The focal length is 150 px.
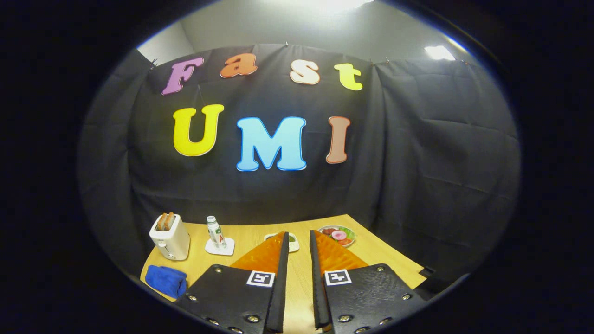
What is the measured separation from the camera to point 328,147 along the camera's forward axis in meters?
0.805

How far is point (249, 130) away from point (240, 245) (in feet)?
1.990

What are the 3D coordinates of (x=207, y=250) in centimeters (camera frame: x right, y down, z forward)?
(-38.2, 36.6, 46.5)

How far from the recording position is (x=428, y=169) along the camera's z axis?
606 millimetres

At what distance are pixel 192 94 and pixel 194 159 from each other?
41.5 cm

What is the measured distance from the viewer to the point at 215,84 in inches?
22.67

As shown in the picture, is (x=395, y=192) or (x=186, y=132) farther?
(x=395, y=192)

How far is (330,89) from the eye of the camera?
0.754 m

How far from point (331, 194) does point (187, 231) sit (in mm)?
840

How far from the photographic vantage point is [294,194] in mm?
798

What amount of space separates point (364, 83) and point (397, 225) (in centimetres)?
108.1

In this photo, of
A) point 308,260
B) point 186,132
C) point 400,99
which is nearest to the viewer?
point 308,260

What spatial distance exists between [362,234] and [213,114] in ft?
3.335

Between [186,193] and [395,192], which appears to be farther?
[395,192]

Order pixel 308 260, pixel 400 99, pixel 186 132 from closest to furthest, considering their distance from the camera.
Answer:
pixel 308 260 → pixel 186 132 → pixel 400 99

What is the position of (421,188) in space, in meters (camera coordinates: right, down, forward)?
(0.664, 0.094, 0.632)

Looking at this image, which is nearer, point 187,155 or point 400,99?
point 187,155

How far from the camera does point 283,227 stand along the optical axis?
76.1 centimetres

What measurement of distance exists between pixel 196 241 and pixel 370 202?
3.250 feet

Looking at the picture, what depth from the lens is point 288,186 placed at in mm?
779

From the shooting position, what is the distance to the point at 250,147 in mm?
689

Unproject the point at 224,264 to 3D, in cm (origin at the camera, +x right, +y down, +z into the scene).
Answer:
(-28.2, 39.2, 41.6)

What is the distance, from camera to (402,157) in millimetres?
743
